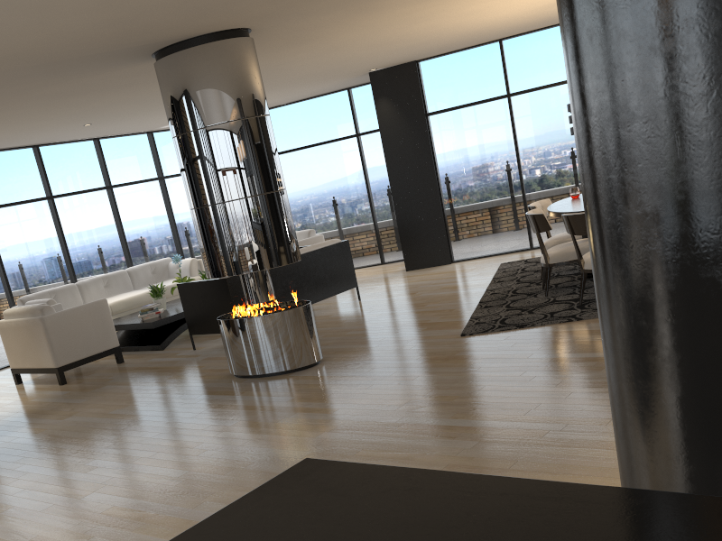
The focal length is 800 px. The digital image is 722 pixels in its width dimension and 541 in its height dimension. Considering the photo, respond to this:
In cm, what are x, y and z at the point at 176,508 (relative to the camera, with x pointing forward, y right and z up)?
(407, -98, -125)

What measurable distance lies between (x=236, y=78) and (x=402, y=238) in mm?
5373

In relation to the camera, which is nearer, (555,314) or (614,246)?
(614,246)

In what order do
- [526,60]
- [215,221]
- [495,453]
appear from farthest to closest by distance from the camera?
[526,60], [215,221], [495,453]

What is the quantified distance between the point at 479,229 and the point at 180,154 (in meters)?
5.53

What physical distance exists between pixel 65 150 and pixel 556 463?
948 centimetres

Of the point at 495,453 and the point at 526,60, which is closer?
the point at 495,453

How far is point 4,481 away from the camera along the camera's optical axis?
5.15 metres

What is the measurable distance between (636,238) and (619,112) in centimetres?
28

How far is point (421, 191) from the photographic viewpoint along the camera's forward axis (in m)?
11.2

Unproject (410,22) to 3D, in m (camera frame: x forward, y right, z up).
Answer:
(7.86, 0.45, 2.31)

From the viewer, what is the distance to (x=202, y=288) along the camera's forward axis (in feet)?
27.3

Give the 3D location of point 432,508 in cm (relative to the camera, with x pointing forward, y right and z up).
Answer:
(101, 9, -31)

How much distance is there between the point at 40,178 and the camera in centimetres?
1094

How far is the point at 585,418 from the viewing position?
13.8ft

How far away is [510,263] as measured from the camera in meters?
10.0

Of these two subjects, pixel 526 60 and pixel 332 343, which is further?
pixel 526 60

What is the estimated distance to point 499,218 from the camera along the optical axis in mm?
11094

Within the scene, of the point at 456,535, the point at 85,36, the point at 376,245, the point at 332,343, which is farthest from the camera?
the point at 376,245

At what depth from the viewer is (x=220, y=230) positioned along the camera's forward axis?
653 cm

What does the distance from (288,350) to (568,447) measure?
3.17m

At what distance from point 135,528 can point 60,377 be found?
15.5ft

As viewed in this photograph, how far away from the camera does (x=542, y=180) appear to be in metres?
10.9
